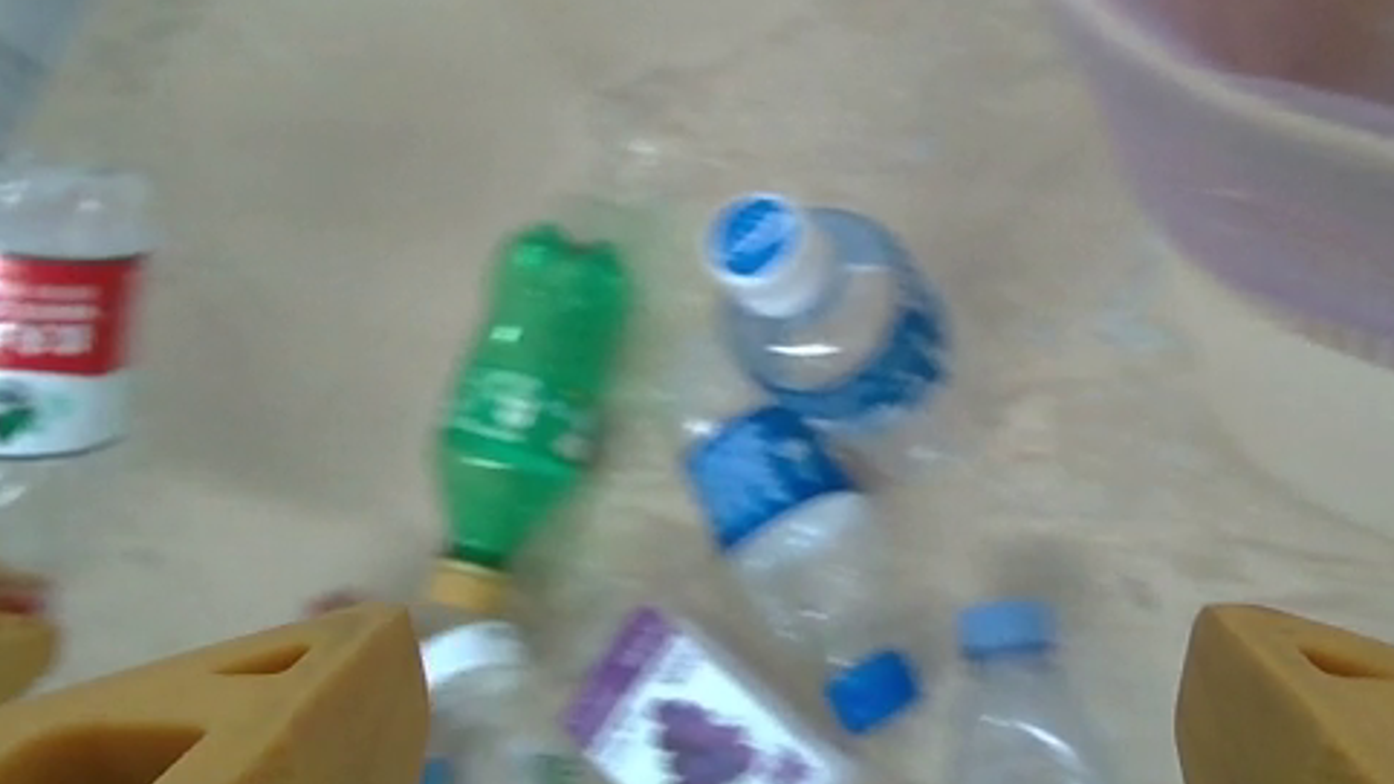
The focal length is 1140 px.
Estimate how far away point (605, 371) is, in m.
0.492
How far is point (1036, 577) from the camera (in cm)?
41.3
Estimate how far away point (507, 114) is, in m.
0.601
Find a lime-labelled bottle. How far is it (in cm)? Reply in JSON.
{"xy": [516, 444], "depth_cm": 45.0}
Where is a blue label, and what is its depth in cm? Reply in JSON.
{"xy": [764, 464], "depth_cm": 40.6}
